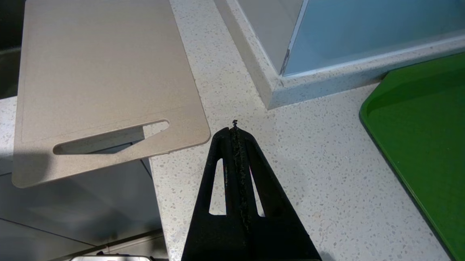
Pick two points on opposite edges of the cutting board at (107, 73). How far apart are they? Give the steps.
True size ≈ 24.9 cm
Edge pixels: (18, 95), (185, 55)
Size in pixels = √((185 − 18)² + (95 − 55)²) = 172 px
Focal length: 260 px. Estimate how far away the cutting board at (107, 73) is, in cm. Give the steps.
Distance from the camera = focal length × true size ÷ size in pixels = 260 × 24.9 ÷ 172 = 37.6 cm
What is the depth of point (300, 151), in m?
0.321
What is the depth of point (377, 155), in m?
0.315
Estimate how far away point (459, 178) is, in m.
0.296
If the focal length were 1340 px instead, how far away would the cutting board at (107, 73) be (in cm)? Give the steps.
Distance from the camera = focal length × true size ÷ size in pixels = 1340 × 24.9 ÷ 172 = 194.0 cm
